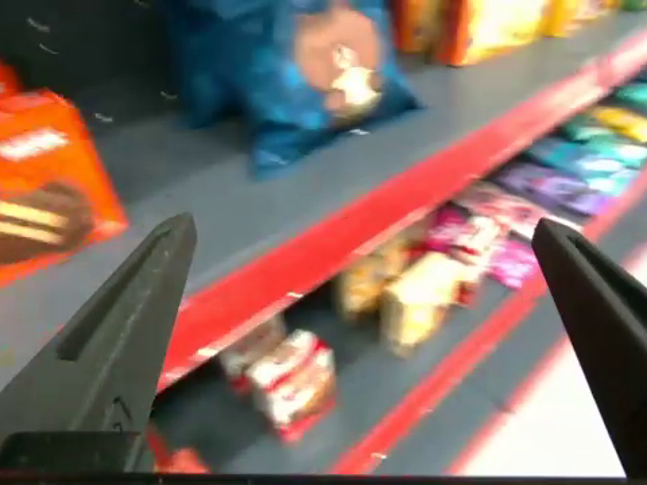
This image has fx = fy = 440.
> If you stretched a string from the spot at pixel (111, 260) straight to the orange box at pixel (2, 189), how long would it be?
about 8.6 centimeters
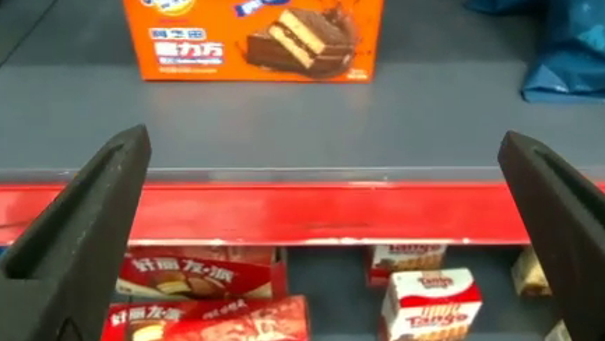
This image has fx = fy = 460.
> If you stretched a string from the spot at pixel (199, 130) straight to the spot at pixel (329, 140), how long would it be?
about 9.4 centimeters
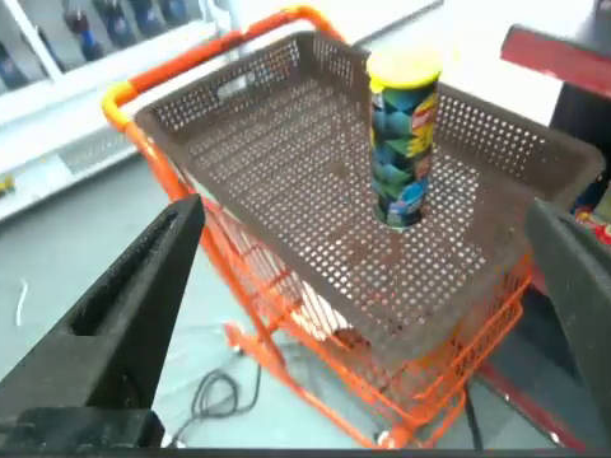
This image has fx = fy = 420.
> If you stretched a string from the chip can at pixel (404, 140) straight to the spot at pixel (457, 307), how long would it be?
about 16.9 centimeters
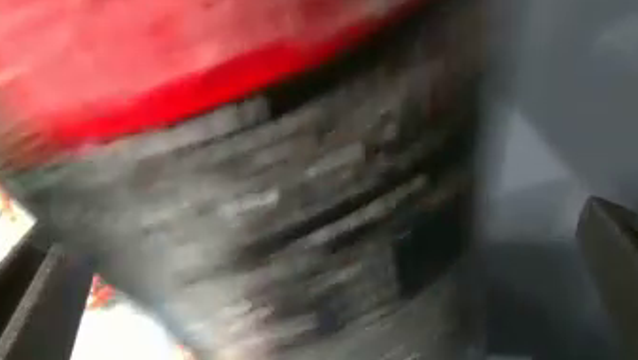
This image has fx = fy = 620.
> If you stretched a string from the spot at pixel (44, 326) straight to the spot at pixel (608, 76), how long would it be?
about 21.7 centimeters
